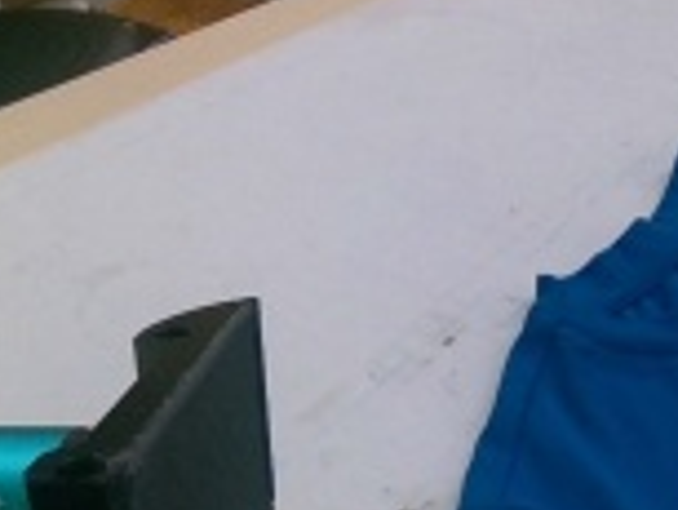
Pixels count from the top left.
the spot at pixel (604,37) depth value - 511 millimeters
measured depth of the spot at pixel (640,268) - 335 millimeters
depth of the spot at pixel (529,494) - 254 millimeters
